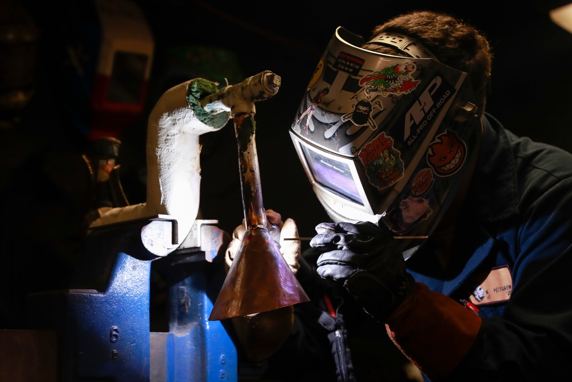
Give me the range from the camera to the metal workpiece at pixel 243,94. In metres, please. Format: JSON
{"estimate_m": 0.971}
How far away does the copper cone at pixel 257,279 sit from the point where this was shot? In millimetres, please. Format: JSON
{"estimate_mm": 905}
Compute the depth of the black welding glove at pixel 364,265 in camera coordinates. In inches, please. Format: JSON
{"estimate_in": 41.5}
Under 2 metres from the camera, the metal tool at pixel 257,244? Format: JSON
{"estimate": true}
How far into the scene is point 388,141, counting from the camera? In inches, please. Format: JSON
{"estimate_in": 43.9}
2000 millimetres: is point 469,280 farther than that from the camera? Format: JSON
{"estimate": false}
